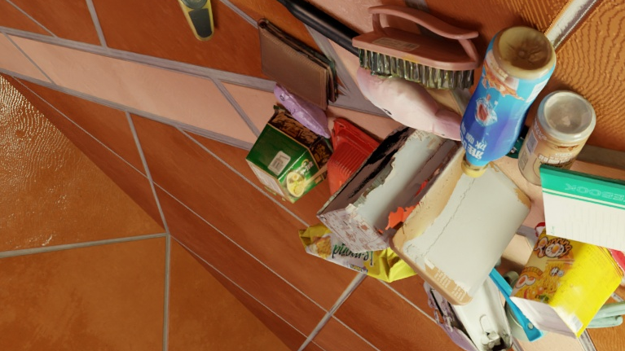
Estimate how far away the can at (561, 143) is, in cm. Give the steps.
Opposite edges: (577, 93), (532, 183)
Real span parallel to the image plane ≈ 10.5 cm
Span in pixels = sqrt((577 - 532)^2 + (183 - 93)^2) = 101 px
Focal length ≈ 750 px
Distance from the camera = focal length * real span / span in pixels = 750 * 10.5 / 101 = 78.0 cm
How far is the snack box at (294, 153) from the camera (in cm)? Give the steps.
Opposite edges: (259, 134), (323, 180)
Real span parallel to the image plane ≈ 13.0 cm
Span in pixels = sqrt((323 - 259)^2 + (180 - 134)^2) = 79 px
Distance from the camera = focal length * real span / span in pixels = 750 * 13.0 / 79 = 123.4 cm
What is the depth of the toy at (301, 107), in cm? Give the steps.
Opposite edges: (274, 94), (328, 127)
Real span parallel to the image plane ≈ 9.6 cm
Span in pixels = sqrt((328 - 274)^2 + (127 - 94)^2) = 63 px
Distance from the camera = focal length * real span / span in pixels = 750 * 9.6 / 63 = 114.3 cm
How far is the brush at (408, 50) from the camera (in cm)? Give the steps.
Opposite edges: (352, 38), (474, 71)
Real span parallel to the image plane ≈ 13.4 cm
Span in pixels = sqrt((474 - 352)^2 + (71 - 38)^2) = 126 px
Distance from the camera = focal length * real span / span in pixels = 750 * 13.4 / 126 = 79.8 cm
